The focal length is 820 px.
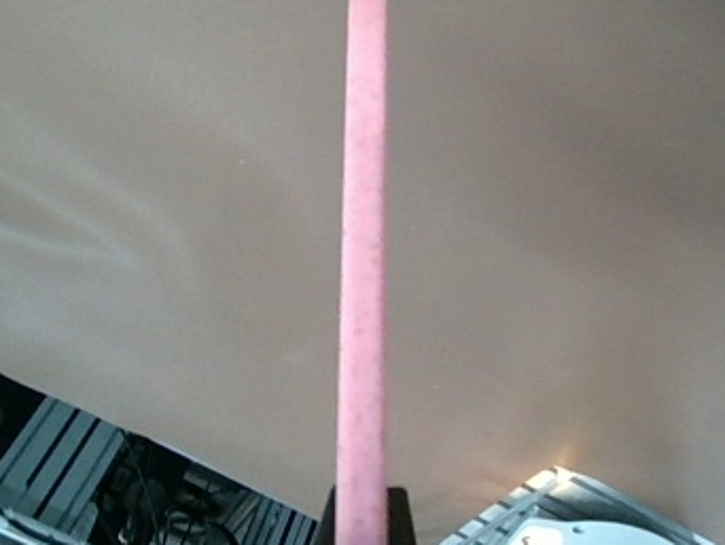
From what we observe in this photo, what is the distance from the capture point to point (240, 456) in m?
0.80

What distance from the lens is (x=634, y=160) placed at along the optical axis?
1.475ft

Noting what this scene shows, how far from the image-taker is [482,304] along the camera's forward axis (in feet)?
1.85

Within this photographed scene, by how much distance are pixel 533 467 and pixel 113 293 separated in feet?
1.22

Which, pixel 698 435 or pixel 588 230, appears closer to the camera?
pixel 588 230

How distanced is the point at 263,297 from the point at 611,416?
0.28 metres

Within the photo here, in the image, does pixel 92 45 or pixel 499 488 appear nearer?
pixel 92 45

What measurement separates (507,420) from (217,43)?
14.19 inches

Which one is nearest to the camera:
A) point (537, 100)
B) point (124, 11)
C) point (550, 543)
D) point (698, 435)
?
point (537, 100)

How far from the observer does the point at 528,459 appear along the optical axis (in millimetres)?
674

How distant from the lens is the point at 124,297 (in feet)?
2.22

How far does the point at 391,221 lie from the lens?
0.54 metres

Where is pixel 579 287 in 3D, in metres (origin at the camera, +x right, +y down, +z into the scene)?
(0.142, 0.010, 0.528)

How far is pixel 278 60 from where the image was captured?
0.48 metres

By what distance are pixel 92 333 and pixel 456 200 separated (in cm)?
37.5

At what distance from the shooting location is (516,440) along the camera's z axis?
661mm

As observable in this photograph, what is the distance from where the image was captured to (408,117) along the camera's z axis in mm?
476

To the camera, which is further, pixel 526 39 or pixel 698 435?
pixel 698 435

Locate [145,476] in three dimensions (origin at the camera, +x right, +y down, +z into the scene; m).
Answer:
(-0.387, 0.364, 1.523)

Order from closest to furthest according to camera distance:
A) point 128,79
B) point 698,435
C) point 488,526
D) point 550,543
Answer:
1. point 128,79
2. point 698,435
3. point 550,543
4. point 488,526

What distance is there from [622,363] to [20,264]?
1.571 feet

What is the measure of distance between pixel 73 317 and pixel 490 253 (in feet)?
1.25

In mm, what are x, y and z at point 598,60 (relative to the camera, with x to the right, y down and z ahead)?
(123, -111, 415)
